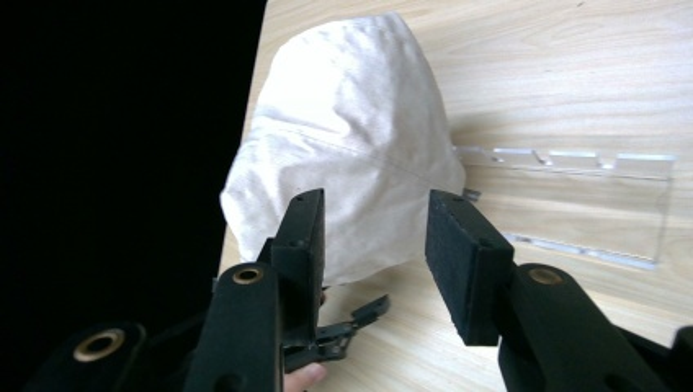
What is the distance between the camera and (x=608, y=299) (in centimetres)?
26.9

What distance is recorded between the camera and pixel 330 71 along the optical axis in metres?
0.250

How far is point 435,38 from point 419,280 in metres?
0.266

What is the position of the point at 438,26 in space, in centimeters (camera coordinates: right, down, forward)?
(10.3, -18.7, 39.1)

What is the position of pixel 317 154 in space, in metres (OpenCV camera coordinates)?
(-0.019, -0.028, 0.239)

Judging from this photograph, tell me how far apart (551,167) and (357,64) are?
182 millimetres

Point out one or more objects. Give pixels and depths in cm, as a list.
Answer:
- cloth (352, 147): 23.9 cm

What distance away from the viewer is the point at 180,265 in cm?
91.4

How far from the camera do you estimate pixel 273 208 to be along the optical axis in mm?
238

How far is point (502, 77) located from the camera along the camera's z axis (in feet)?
1.115

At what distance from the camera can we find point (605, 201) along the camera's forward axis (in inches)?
10.84

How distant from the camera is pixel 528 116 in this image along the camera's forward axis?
32.1 centimetres

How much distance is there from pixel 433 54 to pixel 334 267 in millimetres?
268

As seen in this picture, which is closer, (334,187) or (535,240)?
(334,187)

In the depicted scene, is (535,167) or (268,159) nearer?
(268,159)

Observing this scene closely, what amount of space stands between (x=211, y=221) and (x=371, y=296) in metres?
0.661

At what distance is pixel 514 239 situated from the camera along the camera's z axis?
0.318 meters

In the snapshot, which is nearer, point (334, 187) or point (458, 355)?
point (334, 187)
